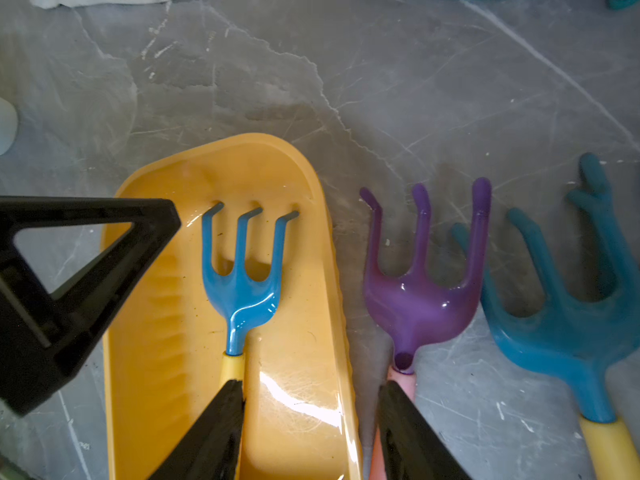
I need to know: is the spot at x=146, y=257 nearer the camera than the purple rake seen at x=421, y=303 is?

Yep.

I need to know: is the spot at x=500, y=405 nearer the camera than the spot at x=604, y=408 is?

Nope.

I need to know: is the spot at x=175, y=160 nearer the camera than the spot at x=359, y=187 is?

Yep.

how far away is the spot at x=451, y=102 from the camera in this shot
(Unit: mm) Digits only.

194

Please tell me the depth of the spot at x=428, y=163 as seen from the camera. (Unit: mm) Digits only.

194

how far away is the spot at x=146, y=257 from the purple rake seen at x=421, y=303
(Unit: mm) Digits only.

158

